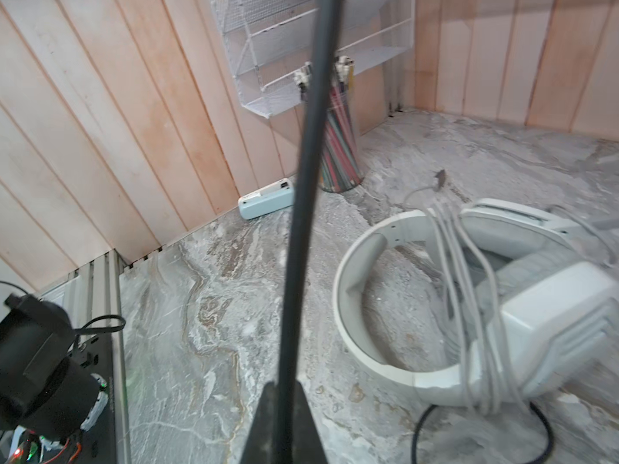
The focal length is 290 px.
How far away from the viewer does pixel (579, 345) sit?
A) 19 cm B) 36 cm
A)
Based on this photo, what's the distance between the white headphones at (552, 319) and pixel (412, 426)?
A) 13 cm B) 19 cm C) 29 cm
A)
How far does the camera sit from the white headphones at (552, 319)?
A) 19 cm B) 35 cm C) 65 cm
A)
